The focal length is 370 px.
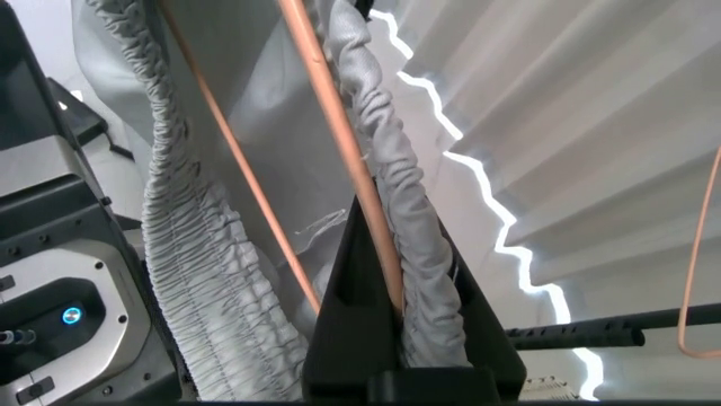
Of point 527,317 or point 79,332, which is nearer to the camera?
point 79,332

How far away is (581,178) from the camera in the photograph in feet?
3.64

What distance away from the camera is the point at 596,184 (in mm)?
1061

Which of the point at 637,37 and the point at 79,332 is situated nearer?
the point at 79,332

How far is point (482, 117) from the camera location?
4.449ft

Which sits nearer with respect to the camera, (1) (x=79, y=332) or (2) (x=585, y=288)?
(1) (x=79, y=332)

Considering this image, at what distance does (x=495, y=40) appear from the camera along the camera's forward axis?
48.18 inches

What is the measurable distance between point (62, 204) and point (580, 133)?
3.979 ft

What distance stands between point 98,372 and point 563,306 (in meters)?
1.42

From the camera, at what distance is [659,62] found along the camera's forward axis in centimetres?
85.6

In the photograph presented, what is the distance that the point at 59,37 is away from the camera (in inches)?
45.37

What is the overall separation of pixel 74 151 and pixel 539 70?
119.0 centimetres

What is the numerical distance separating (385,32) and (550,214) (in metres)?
1.05

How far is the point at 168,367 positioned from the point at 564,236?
1.22m

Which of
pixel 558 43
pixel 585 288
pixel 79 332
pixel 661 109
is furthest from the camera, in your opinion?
pixel 585 288

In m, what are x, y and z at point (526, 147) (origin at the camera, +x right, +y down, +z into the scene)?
(0.594, -0.197, 1.269)

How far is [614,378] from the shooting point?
123.1cm

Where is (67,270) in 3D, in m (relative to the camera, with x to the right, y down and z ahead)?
(-0.286, 0.066, 0.356)

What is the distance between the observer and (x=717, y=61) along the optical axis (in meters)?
0.77

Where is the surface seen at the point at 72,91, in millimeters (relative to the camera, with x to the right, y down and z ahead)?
(-856, -337, 1087)

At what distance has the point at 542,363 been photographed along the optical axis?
1.25 metres

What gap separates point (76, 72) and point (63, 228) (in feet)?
3.34

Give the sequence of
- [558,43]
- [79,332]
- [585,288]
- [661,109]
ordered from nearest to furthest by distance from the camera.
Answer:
[79,332] < [661,109] < [558,43] < [585,288]
